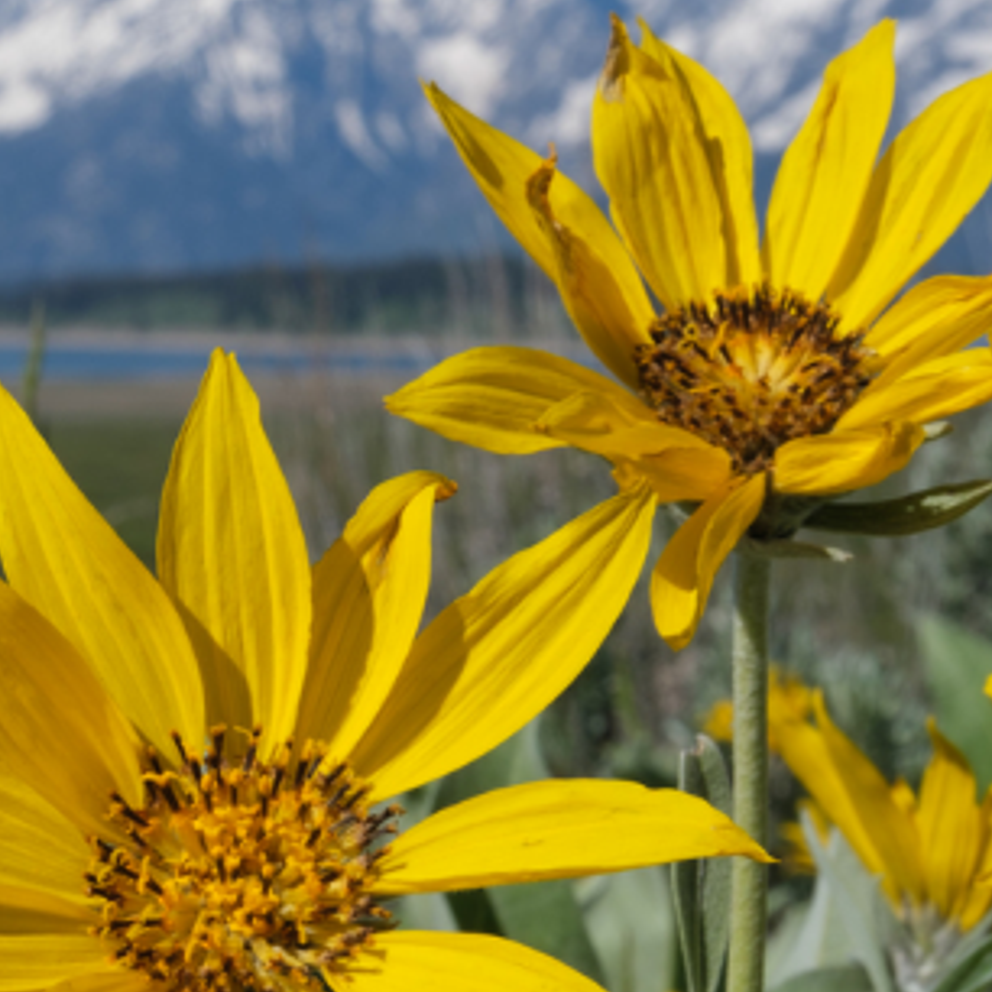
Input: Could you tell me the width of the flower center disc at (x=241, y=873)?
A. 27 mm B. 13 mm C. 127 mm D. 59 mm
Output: A
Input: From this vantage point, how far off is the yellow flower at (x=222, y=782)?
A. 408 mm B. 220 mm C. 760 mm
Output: B
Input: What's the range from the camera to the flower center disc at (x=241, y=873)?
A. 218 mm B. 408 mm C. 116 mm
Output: A
